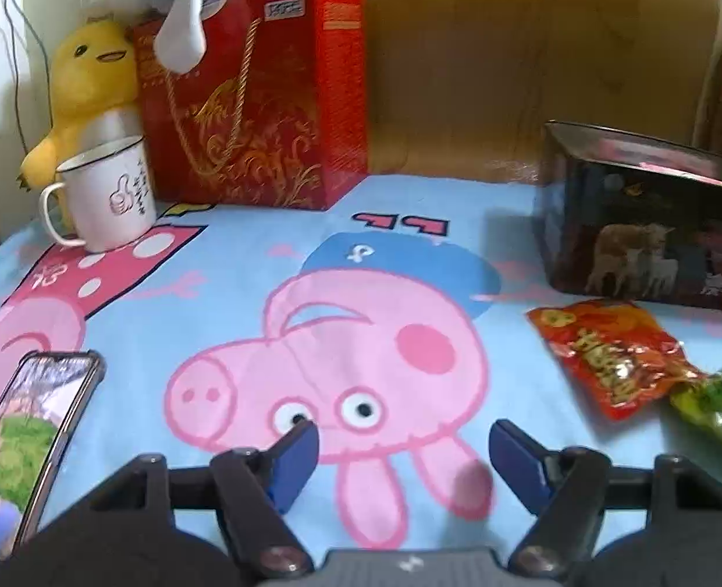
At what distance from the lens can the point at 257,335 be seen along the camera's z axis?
0.232m

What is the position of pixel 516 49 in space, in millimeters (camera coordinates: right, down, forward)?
(145, -244, 357)

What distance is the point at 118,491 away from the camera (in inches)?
3.01

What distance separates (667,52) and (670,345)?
1.084ft

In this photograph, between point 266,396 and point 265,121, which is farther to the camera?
point 265,121

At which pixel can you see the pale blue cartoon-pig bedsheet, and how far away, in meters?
(237, 289), 0.270 meters

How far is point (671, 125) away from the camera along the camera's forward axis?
1.156 ft

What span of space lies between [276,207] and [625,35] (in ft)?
1.243

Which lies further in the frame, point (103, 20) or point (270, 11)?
point (103, 20)

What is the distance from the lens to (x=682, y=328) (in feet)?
0.669

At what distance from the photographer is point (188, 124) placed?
36.6 cm

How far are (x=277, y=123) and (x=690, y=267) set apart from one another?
1.062 ft

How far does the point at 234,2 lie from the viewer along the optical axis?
287mm

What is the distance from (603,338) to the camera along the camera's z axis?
0.622ft

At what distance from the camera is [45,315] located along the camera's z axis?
270 millimetres

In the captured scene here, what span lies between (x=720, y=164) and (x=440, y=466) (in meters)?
0.339

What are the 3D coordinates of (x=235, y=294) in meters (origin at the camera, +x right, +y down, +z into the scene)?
(-0.080, 0.000, 0.266)

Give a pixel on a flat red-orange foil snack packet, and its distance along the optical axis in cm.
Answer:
(612, 362), 17.5 cm

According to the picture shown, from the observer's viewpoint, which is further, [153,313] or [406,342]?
[153,313]
